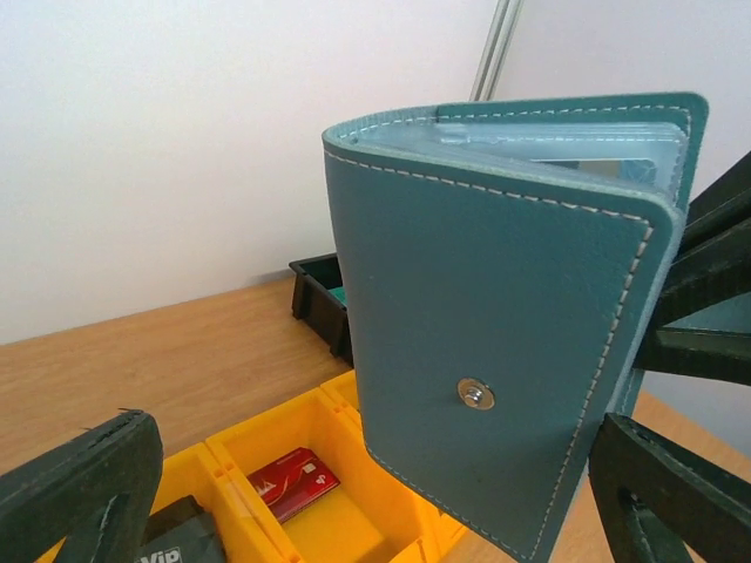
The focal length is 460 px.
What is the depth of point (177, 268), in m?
0.618
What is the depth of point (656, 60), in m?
0.637
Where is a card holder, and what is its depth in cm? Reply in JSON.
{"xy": [501, 269], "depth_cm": 8.6}
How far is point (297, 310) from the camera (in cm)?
66.0
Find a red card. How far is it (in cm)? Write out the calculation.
Position in the image: (296, 480)
Opposite edges: (279, 459), (310, 504)
Size in the image = √((310 − 279)² + (504 − 459)²) = 55 px
Actual size ≈ 5.2 cm
Distance from the camera = focal length × actual size / size in the image = 460 × 5.2 / 55 = 43.5 cm
